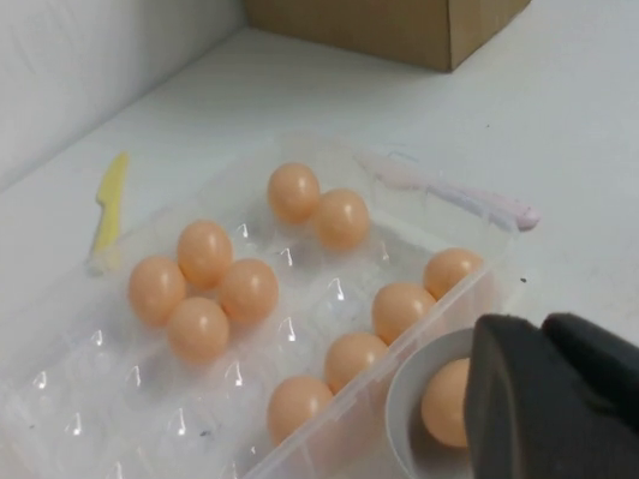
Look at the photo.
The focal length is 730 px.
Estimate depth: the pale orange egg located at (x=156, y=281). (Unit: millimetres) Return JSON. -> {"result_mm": 513}
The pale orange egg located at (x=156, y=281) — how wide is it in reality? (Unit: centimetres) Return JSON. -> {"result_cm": 4.0}
